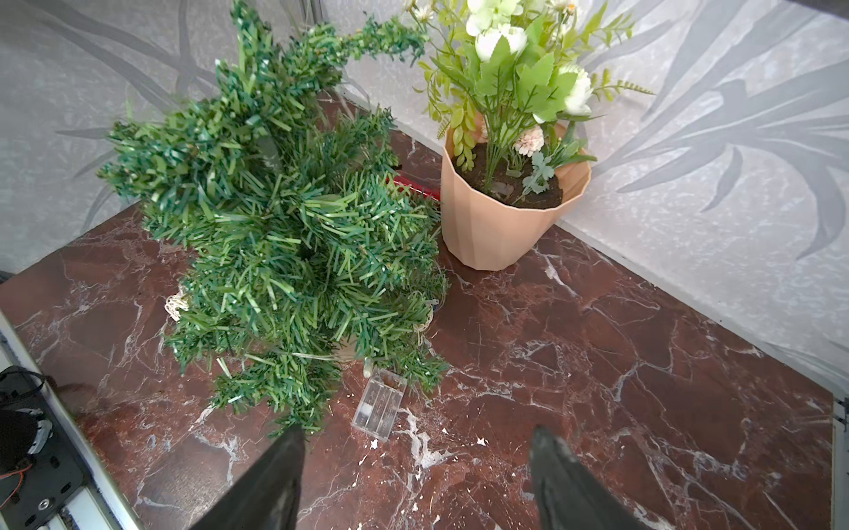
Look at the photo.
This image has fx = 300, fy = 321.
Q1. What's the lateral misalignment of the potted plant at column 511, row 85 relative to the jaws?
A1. From here, 10.4 centimeters to the right.

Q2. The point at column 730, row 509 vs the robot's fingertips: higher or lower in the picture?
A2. The point at column 730, row 509 is lower in the picture.

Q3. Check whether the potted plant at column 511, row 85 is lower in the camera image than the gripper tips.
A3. No.

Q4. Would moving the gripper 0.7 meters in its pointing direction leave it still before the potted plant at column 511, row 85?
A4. no

